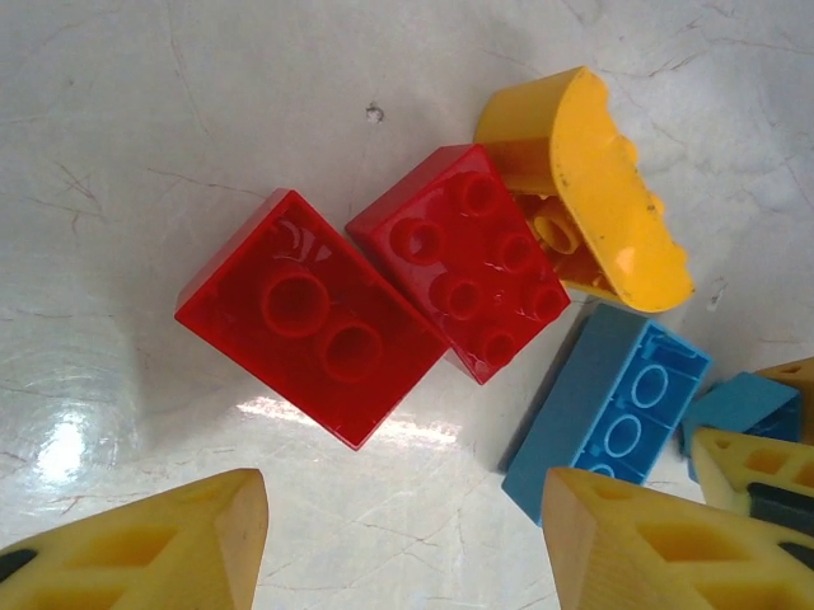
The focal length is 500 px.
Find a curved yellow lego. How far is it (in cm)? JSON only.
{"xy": [598, 192], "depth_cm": 10.5}
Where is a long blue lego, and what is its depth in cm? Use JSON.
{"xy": [611, 413], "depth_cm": 13.9}
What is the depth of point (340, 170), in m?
0.12
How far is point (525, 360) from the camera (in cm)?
15.0
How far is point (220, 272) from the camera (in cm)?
9.0
